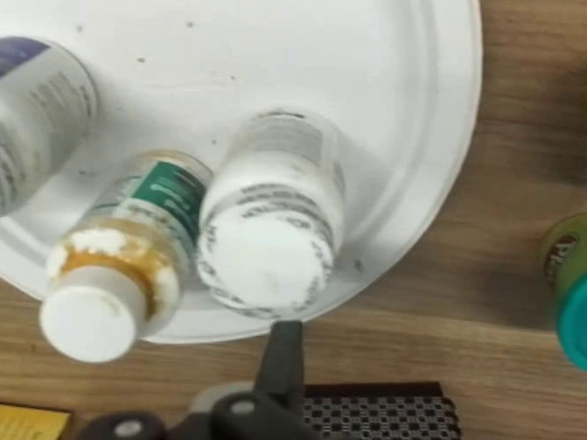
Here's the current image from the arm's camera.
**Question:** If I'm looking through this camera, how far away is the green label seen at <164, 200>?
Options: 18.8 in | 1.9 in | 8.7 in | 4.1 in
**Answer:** 8.7 in

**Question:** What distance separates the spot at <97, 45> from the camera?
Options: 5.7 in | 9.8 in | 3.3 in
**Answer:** 9.8 in

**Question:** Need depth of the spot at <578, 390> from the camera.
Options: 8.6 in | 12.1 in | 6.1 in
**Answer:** 12.1 in

